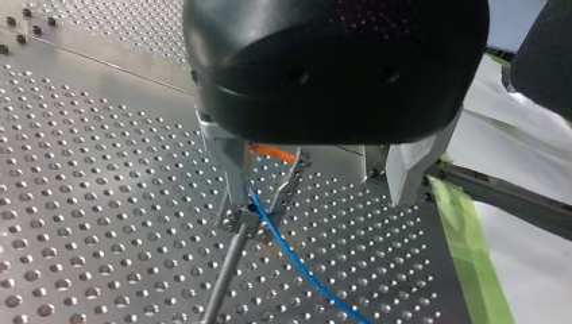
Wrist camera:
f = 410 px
For this image, determine the depth of the clip near x=290, y=177. Answer in inches.
8
What distance is pixel x=87, y=238 from the camera at (inches)?
12
Estimate the camera's range to pixel x=57, y=78. Answer in inches.
17
For this image, determine the depth of pixel x=362, y=294. Answer in inches.
14
What depth would a depth sensor at the camera report for pixel x=78, y=209 (inches)?
13
Work out how much farther pixel x=176, y=19 lies from the camera than pixel x=456, y=209 does. Answer in inches.
5
